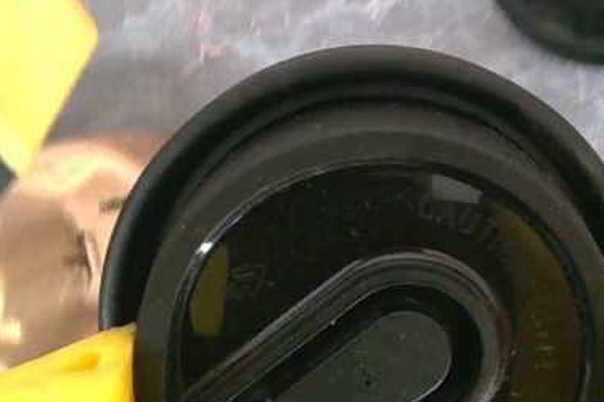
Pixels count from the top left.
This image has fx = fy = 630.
In my own camera frame, to point at the round black lid at x=381, y=299 I have to go up.
Compared with the fingertips, the round black lid at x=381, y=299 sits off to the side by 0.001 m to the left.
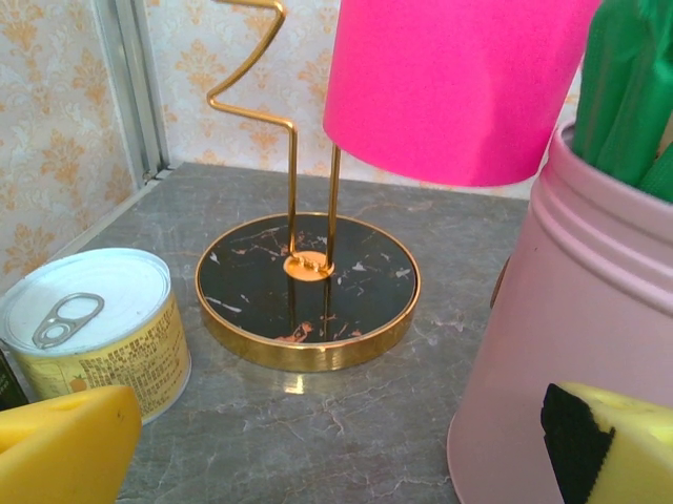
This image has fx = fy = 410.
Compared with the fingertips, the pink tub at x=568, y=347 sits off to the side by 0.065 m to the right.
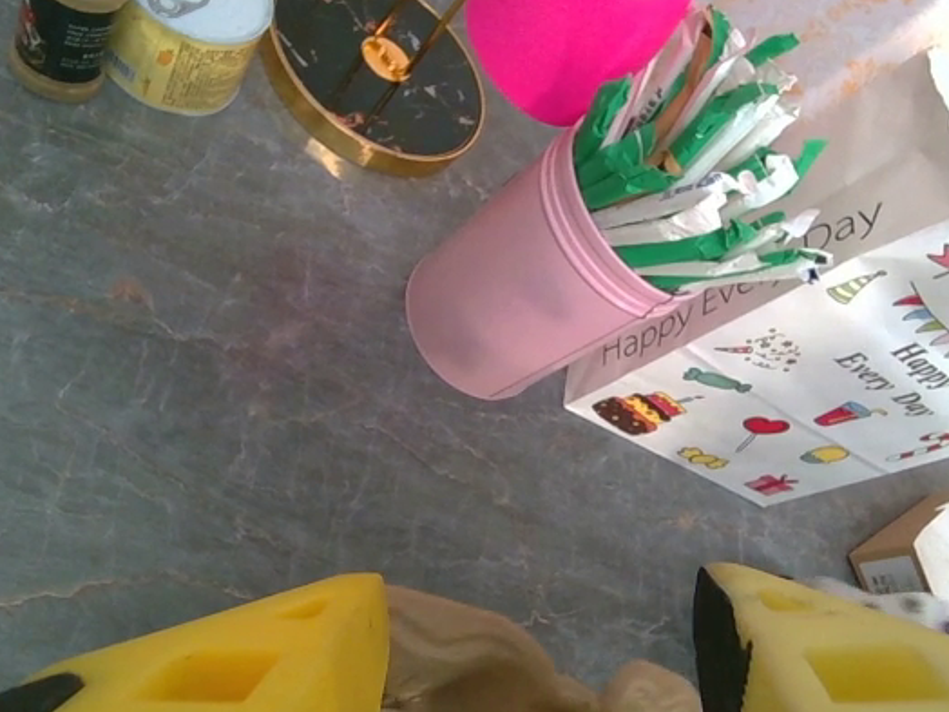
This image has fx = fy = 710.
Compared with the fingertips, the white printed paper gift bag at x=866, y=357 sits off to the side by 0.177 m to the right.
